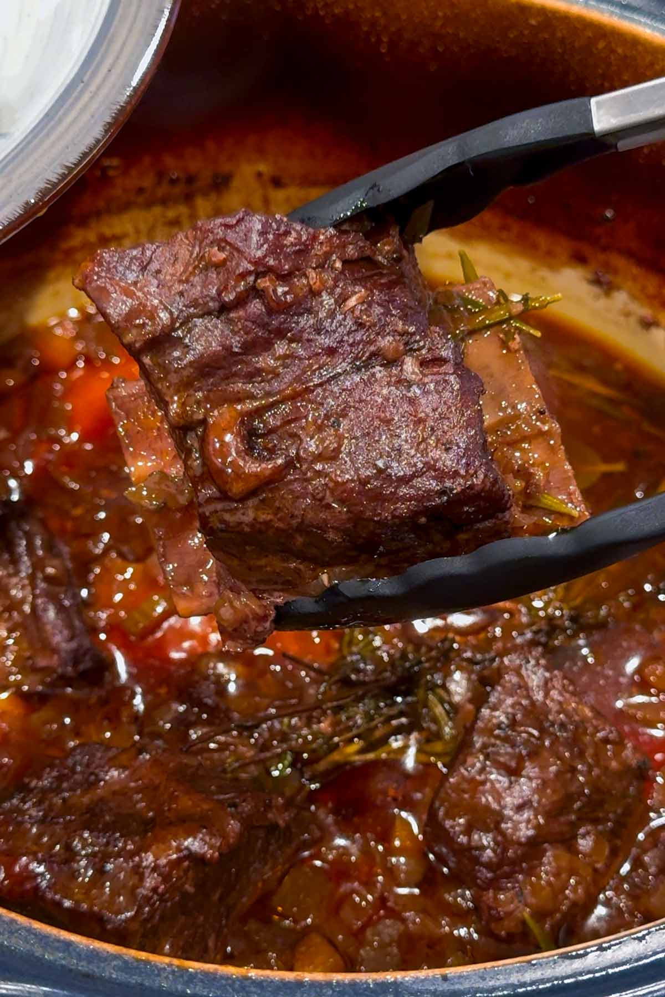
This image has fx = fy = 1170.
Query: Is the piece of beef at (304, 403)'s width under 0.028 m?
(A) Yes
(B) No
Result: (B) No
Query: camera to the diced carrot at (89, 401) distance pls
(A) 0.99 m
(B) 0.45 m
(C) 0.31 m
(D) 0.67 m
Result: (C) 0.31 m
Query: If I drew a straight line from the piece of beef at (304, 403) to the diced carrot at (89, 401), how long would it be?
(A) 0.12 m
(B) 0.06 m
Result: (A) 0.12 m
